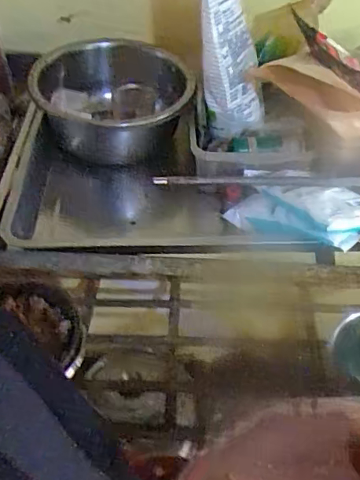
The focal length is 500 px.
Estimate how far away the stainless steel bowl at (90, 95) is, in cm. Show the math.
Endpoints: (28, 91), (195, 91)
Physical size ≈ 24.2 cm
Apparent size = 195 - 28 = 167 px
Distance = focal length · physical size / apparent size = 500 · 24.2 / 167 = 72.5 cm
